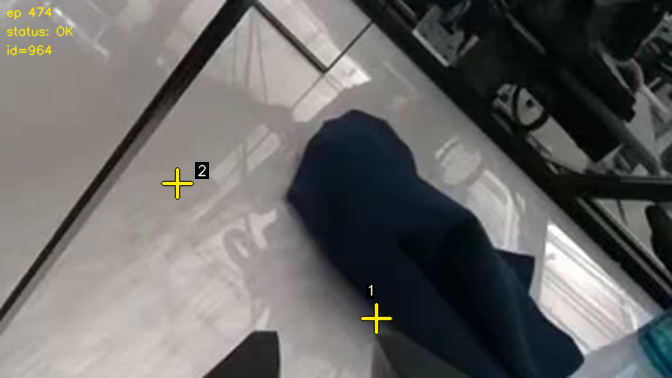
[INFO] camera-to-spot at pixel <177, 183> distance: 27.2 centimeters
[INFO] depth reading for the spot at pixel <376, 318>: 31.0 centimeters
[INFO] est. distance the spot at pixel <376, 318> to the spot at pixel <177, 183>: 10.8 centimeters
